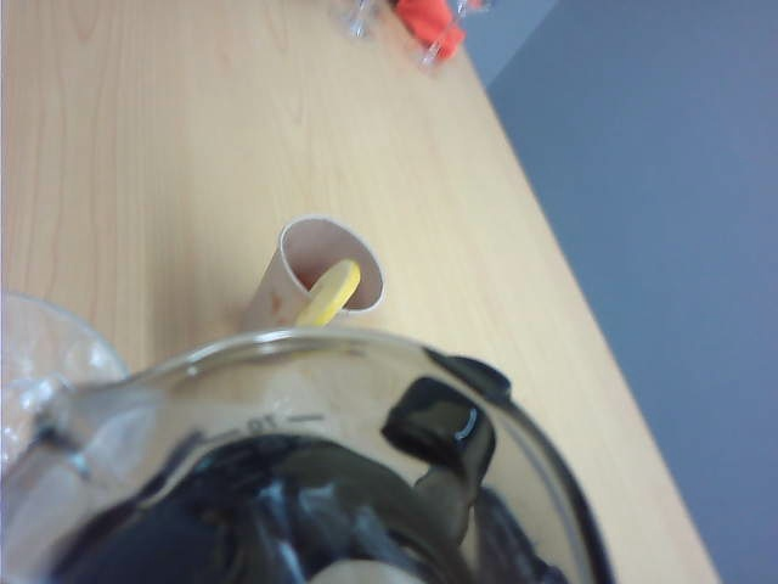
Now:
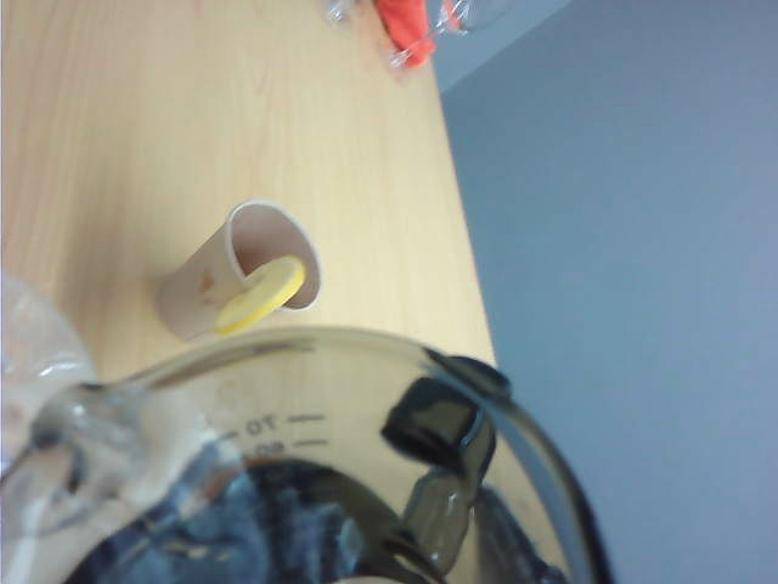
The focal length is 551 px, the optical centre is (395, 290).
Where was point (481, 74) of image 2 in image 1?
[525, 53]
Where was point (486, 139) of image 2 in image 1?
[545, 114]
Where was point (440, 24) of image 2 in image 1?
[461, 8]
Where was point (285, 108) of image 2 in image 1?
[326, 130]
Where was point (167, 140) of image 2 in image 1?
[221, 185]
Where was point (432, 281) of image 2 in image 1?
[508, 262]
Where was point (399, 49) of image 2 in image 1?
[427, 45]
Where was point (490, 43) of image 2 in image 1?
[526, 19]
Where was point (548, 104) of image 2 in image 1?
[602, 61]
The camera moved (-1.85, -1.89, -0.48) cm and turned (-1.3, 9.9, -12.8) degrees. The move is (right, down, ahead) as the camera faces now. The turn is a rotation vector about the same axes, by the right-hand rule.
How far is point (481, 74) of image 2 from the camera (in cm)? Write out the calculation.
In image 1: (525, 53)
Lens distortion: small
Without the rotation = (525, 53) rotated by (1.3, -9.9, 12.8) degrees = (478, 70)
Parallax in y = 70 - 74 = -4 px, too small to triangulate
Depth ≈ 242.0 cm
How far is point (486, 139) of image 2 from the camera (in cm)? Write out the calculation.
In image 1: (545, 114)
Lens distortion: small
Without the rotation = (545, 114) rotated by (1.3, -9.9, 12.8) degrees = (483, 133)
Parallax in y = 133 - 139 = -6 px, too small to triangulate
Depth ≈ 226.0 cm
